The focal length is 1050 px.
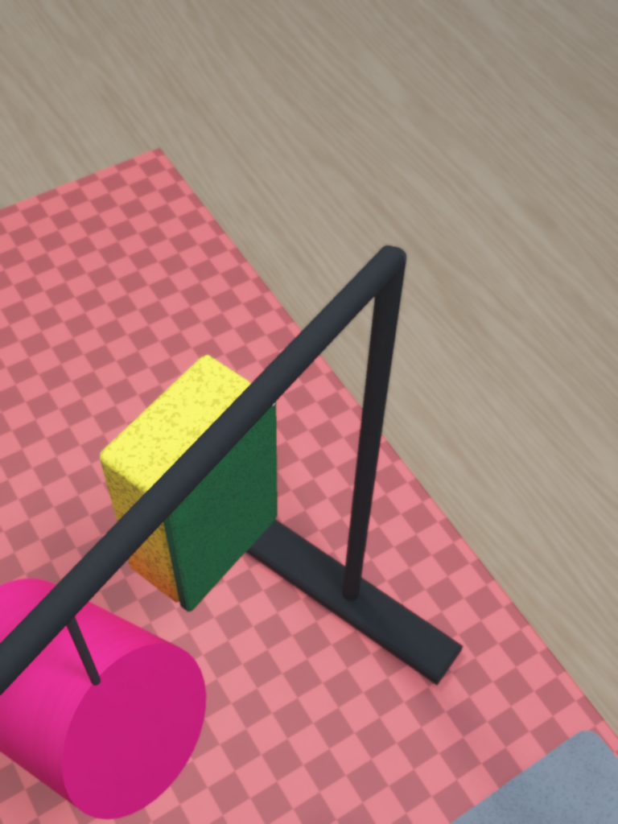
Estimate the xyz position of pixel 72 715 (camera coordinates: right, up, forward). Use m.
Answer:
(-0.089, -0.114, 0.394)

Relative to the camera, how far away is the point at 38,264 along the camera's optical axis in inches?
34.47

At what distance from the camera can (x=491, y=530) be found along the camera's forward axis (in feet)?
5.676

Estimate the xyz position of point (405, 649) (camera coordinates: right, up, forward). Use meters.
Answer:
(0.062, -0.154, 0.679)

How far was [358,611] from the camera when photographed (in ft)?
2.275

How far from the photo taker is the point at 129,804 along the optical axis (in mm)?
424

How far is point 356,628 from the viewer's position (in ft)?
2.278

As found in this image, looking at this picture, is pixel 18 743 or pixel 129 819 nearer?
pixel 18 743

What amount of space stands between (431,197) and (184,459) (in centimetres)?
188.0

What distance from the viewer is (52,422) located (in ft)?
2.583

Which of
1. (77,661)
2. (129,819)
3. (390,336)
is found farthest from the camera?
(129,819)

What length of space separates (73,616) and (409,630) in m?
0.384

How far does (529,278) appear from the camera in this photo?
2044 millimetres

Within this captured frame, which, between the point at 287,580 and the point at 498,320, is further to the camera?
the point at 498,320

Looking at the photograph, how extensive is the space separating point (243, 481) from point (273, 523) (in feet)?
1.034

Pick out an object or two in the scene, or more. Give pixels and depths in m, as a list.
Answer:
- mug (105,723): 0.406 m

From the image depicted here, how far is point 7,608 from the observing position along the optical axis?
0.450 m

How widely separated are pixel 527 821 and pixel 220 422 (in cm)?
38.9
